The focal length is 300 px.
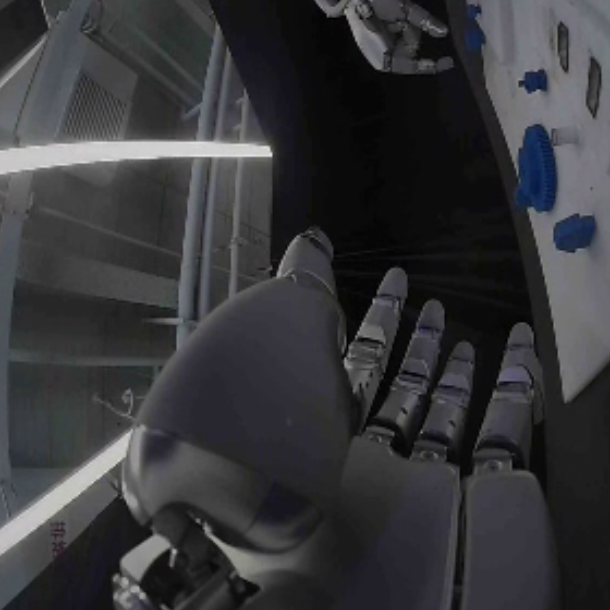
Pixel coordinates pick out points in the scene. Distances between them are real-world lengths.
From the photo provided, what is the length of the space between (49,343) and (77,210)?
86.8 centimetres

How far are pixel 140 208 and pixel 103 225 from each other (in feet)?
1.210

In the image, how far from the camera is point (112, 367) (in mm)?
2192

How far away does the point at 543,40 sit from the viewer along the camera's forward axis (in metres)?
0.118

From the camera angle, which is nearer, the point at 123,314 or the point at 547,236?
the point at 547,236

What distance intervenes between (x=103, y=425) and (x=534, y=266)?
2970 mm

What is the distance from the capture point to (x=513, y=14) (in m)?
0.165

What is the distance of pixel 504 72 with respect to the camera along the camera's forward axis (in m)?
0.238

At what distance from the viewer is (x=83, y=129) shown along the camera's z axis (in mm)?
1819

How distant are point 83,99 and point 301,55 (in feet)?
6.272

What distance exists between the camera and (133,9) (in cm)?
198.5

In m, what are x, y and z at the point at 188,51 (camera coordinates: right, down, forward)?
(-1.288, -2.180, 2.589)

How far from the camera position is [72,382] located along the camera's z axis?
2.033 m

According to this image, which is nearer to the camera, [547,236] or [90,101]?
[547,236]

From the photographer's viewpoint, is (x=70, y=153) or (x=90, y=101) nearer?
(x=70, y=153)

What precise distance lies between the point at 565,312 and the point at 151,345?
110.75 inches

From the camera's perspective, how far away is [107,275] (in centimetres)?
190.3

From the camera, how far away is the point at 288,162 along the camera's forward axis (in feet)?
5.539

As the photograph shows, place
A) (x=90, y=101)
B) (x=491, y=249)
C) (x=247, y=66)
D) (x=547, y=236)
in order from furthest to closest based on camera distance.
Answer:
(x=90, y=101) > (x=247, y=66) > (x=491, y=249) > (x=547, y=236)

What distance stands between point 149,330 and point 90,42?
2.136 m

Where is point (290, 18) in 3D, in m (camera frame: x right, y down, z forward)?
(-0.069, -1.100, 1.155)

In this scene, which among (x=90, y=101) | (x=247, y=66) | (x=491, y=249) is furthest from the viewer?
(x=90, y=101)

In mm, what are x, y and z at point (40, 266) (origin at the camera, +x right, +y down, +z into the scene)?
(-1777, -147, 1521)
